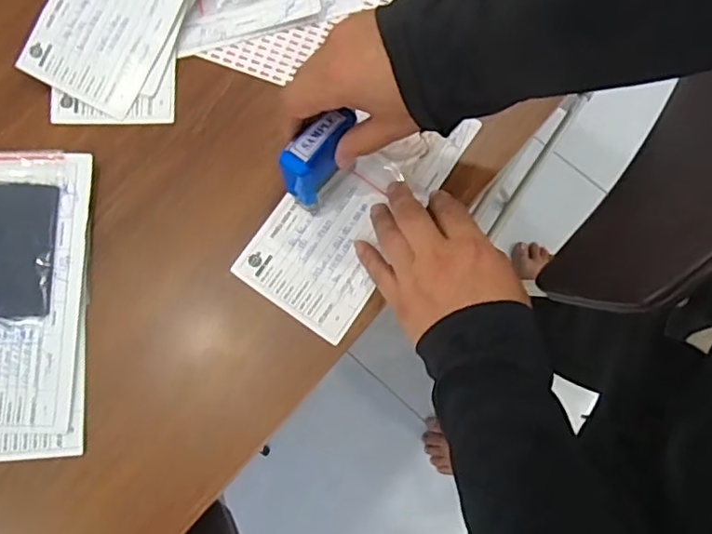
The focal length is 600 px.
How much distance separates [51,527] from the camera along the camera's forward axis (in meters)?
0.41

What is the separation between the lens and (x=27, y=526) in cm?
40.9

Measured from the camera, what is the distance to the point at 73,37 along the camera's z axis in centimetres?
46.7

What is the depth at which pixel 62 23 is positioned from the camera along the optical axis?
468 millimetres

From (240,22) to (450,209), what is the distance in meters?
0.24

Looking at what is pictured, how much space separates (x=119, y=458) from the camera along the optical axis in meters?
0.42

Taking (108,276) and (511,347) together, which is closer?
(511,347)

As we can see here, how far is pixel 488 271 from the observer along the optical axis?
0.39 metres

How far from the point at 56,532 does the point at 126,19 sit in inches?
15.36

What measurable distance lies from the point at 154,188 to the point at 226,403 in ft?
0.57

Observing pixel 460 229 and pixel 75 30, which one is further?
pixel 75 30

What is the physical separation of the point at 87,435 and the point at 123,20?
0.32 meters

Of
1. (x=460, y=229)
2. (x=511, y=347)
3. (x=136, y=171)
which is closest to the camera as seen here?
(x=511, y=347)

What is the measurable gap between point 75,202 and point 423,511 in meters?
0.91

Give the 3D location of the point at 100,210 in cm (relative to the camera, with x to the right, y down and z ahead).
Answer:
(-19.7, -4.3, 45.1)

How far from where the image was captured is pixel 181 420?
431 mm

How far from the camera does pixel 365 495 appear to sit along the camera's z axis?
1129 mm

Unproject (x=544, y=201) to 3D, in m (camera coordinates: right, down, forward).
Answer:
(0.376, -0.131, 1.225)

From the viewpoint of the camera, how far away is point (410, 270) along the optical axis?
1.344ft

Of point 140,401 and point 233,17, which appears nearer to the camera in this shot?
point 140,401

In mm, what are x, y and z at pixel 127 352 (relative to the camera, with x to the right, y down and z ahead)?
(-169, 63, 436)

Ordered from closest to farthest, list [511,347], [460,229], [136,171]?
[511,347] → [460,229] → [136,171]

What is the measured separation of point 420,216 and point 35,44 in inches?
13.19
